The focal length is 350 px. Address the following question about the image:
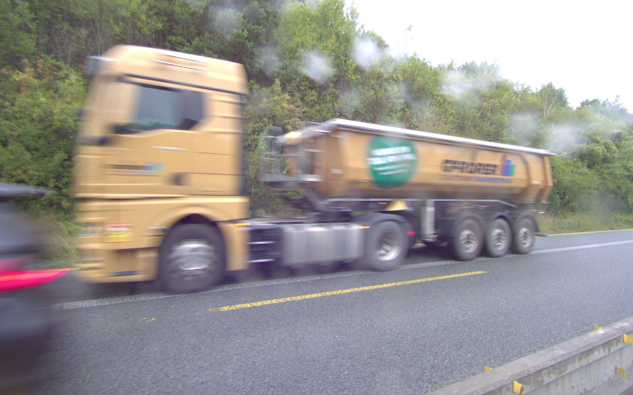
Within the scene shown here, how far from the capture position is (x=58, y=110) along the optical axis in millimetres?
9729

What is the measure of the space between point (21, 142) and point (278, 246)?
9.27 meters

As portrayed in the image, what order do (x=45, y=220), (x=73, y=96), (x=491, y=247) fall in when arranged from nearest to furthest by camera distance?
(x=45, y=220) < (x=491, y=247) < (x=73, y=96)

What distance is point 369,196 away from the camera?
26.0 ft

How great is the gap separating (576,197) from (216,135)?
30.4 metres

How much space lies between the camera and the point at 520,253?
9619 mm

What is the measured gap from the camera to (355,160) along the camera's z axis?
726 centimetres

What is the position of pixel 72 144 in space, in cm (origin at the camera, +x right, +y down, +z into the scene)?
(-749, -157, 1065)

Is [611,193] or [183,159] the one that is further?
[611,193]

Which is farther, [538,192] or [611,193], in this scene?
[611,193]

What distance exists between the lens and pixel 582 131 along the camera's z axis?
110ft

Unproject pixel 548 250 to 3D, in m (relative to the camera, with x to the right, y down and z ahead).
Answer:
(6.86, 1.51, 10.40)

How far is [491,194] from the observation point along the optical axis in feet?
34.3

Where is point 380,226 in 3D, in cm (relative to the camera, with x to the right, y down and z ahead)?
(134, 58, 739)

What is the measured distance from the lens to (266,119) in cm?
585

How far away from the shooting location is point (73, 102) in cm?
1086

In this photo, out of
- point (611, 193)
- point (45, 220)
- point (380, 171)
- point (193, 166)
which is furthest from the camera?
point (611, 193)

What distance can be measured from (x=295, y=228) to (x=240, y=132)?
1.88 m

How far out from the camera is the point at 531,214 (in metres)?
10.8

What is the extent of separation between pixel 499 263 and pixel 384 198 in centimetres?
310

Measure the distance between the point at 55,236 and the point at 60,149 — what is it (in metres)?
10.0

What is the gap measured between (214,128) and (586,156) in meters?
35.0

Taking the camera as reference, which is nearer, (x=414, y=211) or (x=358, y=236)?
(x=358, y=236)
